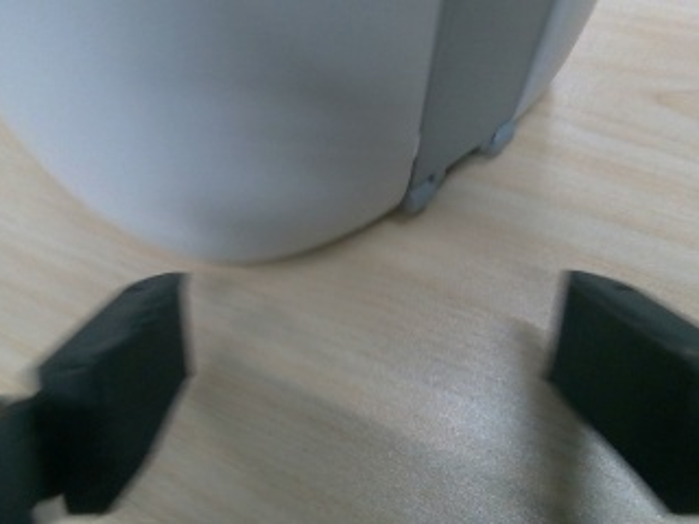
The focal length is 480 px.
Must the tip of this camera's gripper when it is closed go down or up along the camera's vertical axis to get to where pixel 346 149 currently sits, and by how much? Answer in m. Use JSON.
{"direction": "up", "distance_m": 0.028}

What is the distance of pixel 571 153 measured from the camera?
0.140m

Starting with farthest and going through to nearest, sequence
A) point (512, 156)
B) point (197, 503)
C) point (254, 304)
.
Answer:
point (512, 156), point (254, 304), point (197, 503)

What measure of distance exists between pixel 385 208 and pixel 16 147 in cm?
11.7

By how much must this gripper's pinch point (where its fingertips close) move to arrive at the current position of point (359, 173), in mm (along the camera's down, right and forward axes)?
(-25, -1, -14)

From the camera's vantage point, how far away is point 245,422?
4.06 inches

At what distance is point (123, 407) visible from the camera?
63 millimetres

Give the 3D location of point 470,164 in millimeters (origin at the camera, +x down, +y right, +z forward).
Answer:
(-28, 34, 138)

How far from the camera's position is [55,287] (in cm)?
11.8

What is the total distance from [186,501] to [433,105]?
0.309ft

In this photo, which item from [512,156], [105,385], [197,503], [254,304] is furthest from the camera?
[512,156]

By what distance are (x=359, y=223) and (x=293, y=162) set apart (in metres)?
0.033

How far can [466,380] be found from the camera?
0.354ft

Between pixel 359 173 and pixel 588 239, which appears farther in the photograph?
pixel 588 239

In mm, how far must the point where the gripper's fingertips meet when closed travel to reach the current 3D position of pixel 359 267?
10

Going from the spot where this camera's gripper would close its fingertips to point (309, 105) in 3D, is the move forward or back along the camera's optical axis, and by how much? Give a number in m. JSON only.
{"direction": "back", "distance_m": 0.034}

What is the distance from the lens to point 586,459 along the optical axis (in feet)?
0.330

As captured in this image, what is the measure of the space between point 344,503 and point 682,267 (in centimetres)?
10.0

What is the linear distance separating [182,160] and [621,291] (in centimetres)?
7.8

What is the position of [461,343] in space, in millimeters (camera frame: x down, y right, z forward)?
(19, 26, 112)

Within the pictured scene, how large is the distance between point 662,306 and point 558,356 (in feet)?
0.064

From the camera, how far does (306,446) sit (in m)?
0.101

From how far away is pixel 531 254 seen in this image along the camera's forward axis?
12.4 cm

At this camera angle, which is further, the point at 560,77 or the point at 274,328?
the point at 560,77

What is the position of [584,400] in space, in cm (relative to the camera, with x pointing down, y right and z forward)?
(2.3, 3.9, 8.0)

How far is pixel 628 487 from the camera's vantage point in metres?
0.098
